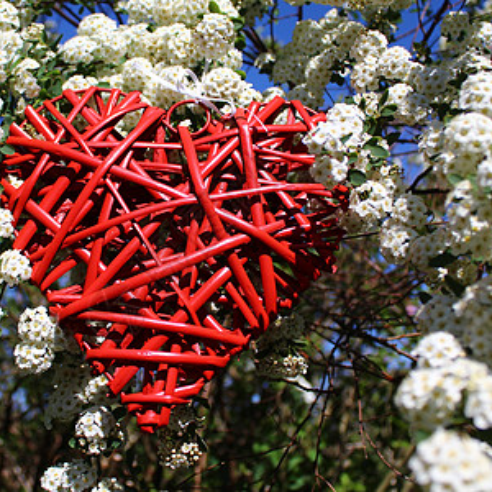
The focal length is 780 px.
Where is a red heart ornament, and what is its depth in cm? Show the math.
Position in the image: (168, 235)
Endpoints: (4, 186), (315, 277)
Apparent span = √((315 − 4)² + (277 − 186)²) = 324 px
True span ≈ 18.0 cm
Distance = focal length × true span ÷ apparent span = 780 × 18.0 ÷ 324 = 43.3 cm
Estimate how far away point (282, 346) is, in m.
0.530
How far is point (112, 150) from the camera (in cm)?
44.3
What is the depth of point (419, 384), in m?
0.329
